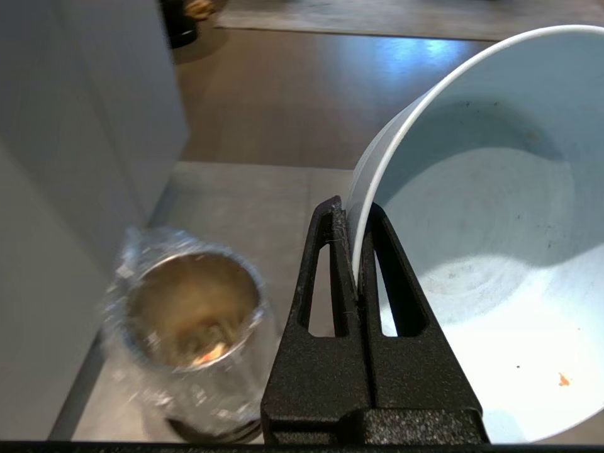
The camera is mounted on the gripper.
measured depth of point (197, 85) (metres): 1.54
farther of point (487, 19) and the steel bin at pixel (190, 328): point (487, 19)
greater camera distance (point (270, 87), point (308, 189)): point (270, 87)
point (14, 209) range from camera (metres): 0.54
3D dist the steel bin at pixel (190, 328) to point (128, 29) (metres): 0.58
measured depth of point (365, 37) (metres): 1.86
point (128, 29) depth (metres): 0.80
